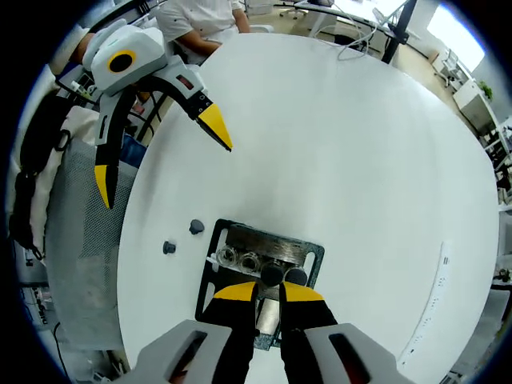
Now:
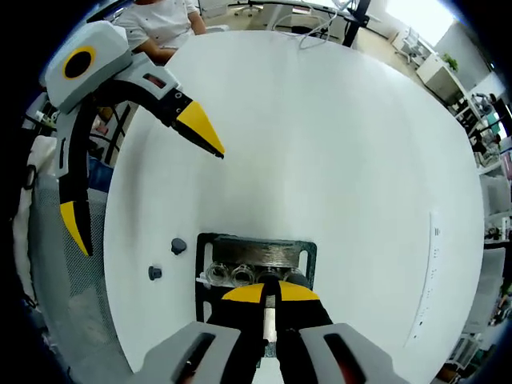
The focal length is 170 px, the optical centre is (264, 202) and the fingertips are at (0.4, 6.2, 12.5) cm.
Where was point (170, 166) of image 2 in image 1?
[198, 154]
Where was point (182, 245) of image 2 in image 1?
[200, 226]
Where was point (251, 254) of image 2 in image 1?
[261, 244]
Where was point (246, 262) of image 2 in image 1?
[255, 251]
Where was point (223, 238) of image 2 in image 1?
[239, 225]
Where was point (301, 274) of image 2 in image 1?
[303, 272]
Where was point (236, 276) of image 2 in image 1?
[243, 261]
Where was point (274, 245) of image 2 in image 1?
[283, 240]
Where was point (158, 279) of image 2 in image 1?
[171, 254]
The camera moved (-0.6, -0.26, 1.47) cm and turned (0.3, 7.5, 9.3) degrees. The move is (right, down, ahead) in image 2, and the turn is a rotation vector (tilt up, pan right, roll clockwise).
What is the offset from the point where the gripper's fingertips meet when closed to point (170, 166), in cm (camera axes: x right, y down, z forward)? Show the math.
In image 1: (198, 154)
Lens distortion: too large to triangulate
Depth by eye ≈ 20.0 cm
Right of the camera ≈ -12.8 cm
Down from the camera ≈ -5.0 cm
From the fingertips = (right, down, depth) − fingertips = (-12.8, -5.0, 20.0) − (0.4, 6.2, 12.5) = (-13.2, -11.2, 7.5) cm
Between the fingers? no
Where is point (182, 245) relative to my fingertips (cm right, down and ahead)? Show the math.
In image 1: (200, 226)
Lens distortion: too large to triangulate
Depth by eye ≈ 17.7 cm
Right of the camera ≈ -9.5 cm
Down from the camera ≈ 4.9 cm
From the fingertips = (right, down, depth) − fingertips = (-9.5, 4.9, 17.7) − (0.4, 6.2, 12.5) = (-9.9, -1.3, 5.2) cm
Between the fingers? no
